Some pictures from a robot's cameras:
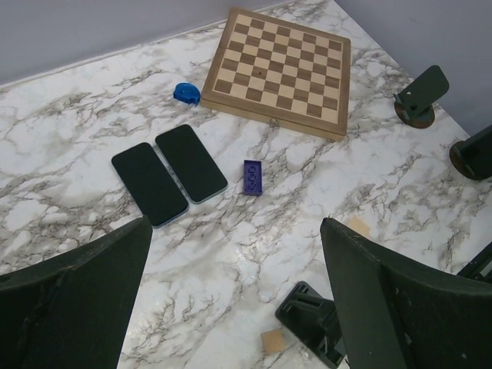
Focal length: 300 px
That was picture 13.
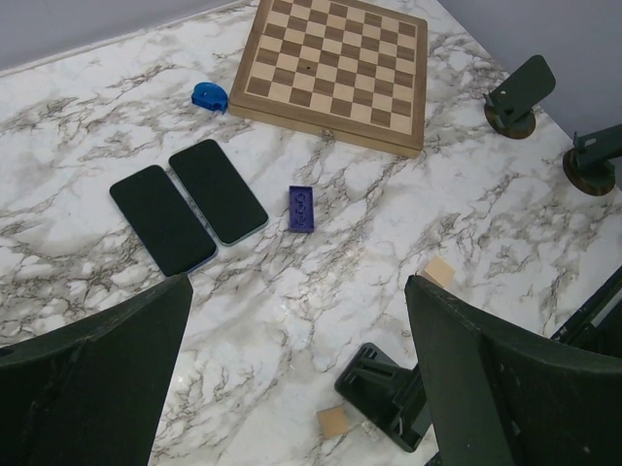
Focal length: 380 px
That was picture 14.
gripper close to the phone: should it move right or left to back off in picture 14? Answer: right
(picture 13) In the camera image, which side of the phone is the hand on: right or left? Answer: right
